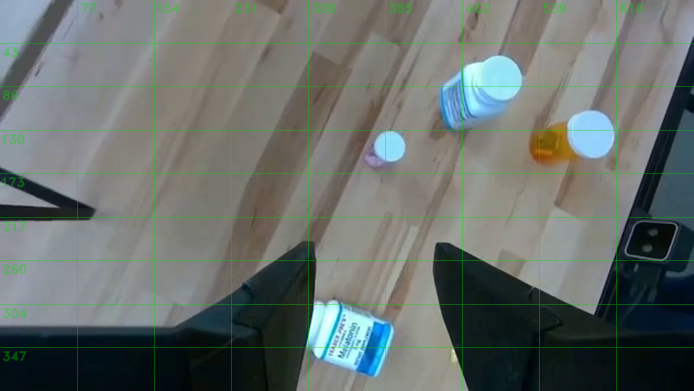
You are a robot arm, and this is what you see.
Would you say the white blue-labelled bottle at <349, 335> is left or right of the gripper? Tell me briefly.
The white blue-labelled bottle at <349, 335>? left.

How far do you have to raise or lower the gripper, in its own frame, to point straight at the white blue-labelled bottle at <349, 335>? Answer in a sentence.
That's 16.4 cm down, gripper frame.

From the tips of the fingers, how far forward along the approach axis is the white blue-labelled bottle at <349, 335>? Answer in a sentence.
The white blue-labelled bottle at <349, 335> is 15.3 cm ahead.

